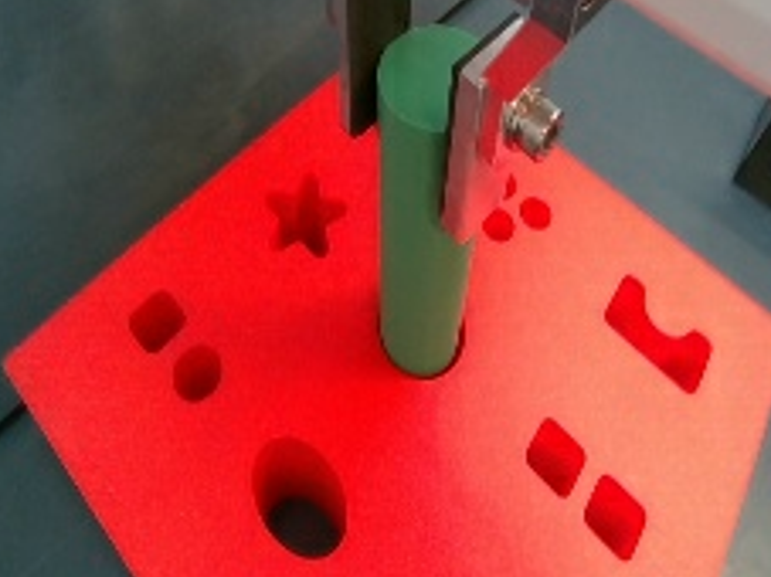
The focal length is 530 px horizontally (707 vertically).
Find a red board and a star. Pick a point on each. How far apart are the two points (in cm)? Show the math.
Red board: pixel (558, 507), depth ≈ 18.8 cm
Star: pixel (303, 218), depth ≈ 26.0 cm
Offset across the image ≈ 13.0 cm
Depth offset = 26.0 − 18.8 = 7.2 cm
Total distance = √(offset across the image² + depth offset²) = √(13.0² + 7.2²) = 14.9 cm
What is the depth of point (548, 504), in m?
0.19
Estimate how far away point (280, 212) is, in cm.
25.0
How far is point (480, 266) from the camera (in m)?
0.23
